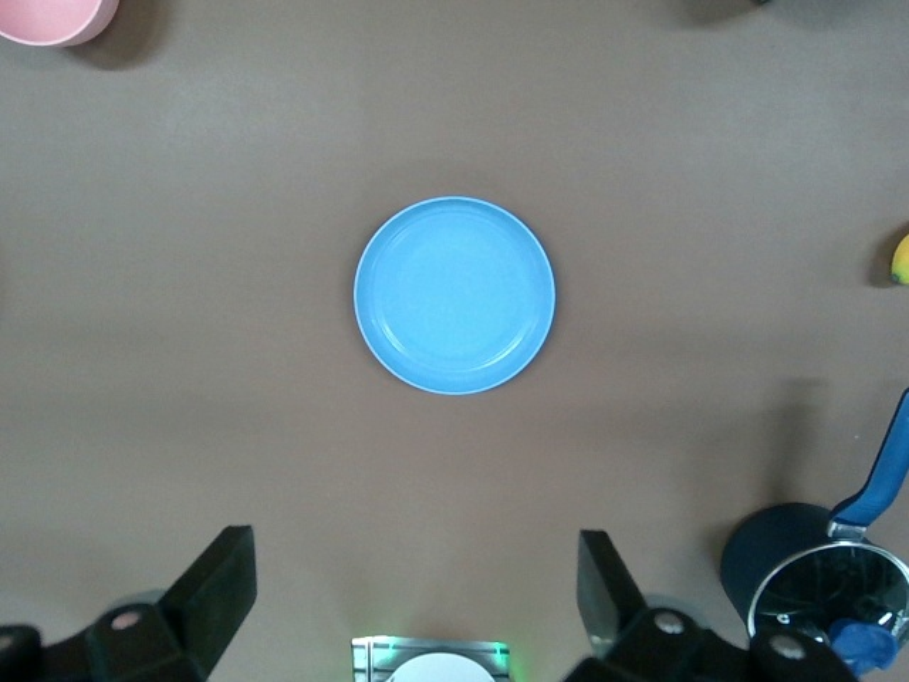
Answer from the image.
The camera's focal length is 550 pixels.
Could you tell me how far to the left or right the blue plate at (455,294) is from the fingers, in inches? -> 0.5 right
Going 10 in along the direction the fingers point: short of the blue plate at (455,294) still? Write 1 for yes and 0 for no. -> 1
